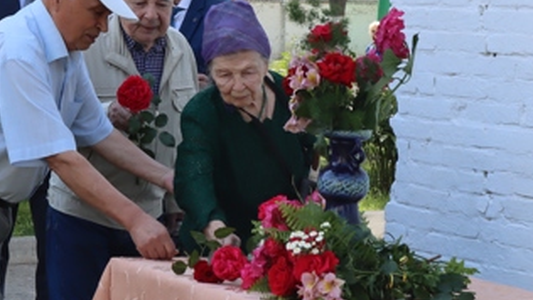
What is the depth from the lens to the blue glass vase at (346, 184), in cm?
507.0
